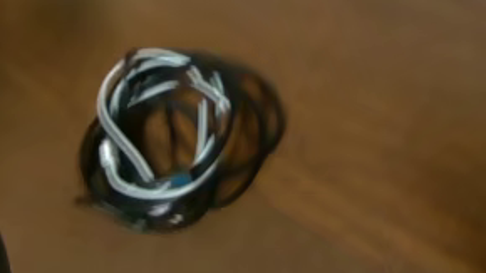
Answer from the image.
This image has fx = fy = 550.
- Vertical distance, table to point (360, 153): 0.000 meters
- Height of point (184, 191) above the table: 0.041 meters
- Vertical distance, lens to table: 0.347 meters
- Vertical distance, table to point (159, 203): 0.032 meters
